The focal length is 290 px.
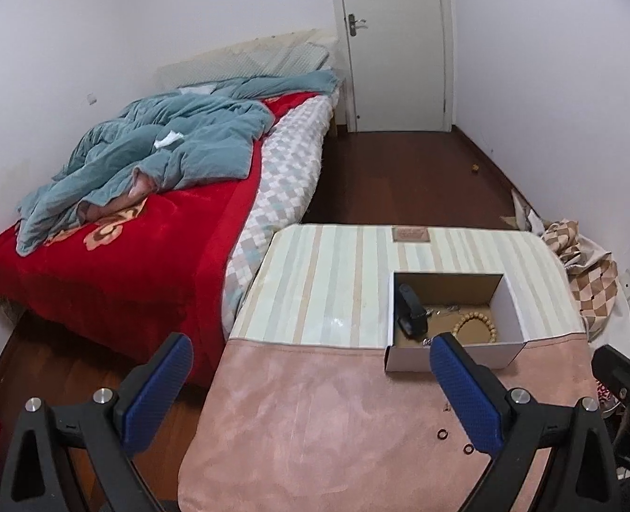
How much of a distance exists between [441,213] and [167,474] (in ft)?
5.162

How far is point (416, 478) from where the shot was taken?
0.242 meters

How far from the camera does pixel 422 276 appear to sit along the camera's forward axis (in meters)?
0.392

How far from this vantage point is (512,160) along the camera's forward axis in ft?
4.389

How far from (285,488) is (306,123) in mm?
1219

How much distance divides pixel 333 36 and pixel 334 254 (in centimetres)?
206.3

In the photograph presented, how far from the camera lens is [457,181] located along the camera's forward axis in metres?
1.581

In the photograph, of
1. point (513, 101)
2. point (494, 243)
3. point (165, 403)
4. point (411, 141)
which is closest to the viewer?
point (165, 403)

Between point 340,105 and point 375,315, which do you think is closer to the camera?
point 375,315

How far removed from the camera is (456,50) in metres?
1.699

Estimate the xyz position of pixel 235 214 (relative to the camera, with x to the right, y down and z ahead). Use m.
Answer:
(-0.168, -0.088, 0.588)

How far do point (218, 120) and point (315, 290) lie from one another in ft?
2.631

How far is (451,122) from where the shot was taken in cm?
217.7

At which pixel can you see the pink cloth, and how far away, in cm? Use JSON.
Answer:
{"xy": [308, 425], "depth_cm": 31.4}

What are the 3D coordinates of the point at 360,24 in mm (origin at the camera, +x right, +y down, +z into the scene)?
(366, -1804, 1697)

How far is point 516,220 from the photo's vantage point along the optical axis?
0.919 m

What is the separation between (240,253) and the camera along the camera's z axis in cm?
52.1

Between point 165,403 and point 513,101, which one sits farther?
point 513,101
